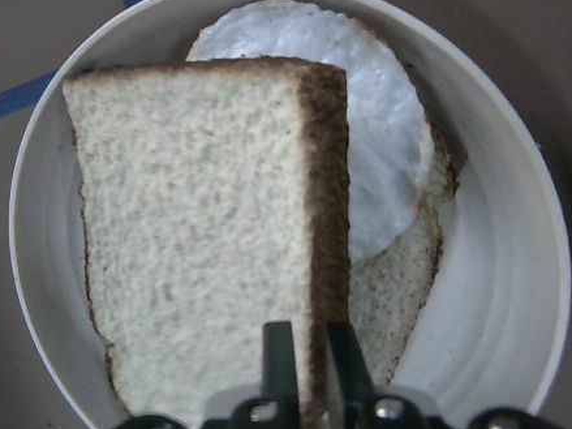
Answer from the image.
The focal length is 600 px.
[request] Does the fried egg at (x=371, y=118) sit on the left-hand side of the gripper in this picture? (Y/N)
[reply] N
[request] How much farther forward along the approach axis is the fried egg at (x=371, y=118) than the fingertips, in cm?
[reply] about 3.4 cm
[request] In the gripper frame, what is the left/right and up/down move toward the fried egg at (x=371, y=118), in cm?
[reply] right by 2.2 cm / up by 6.4 cm
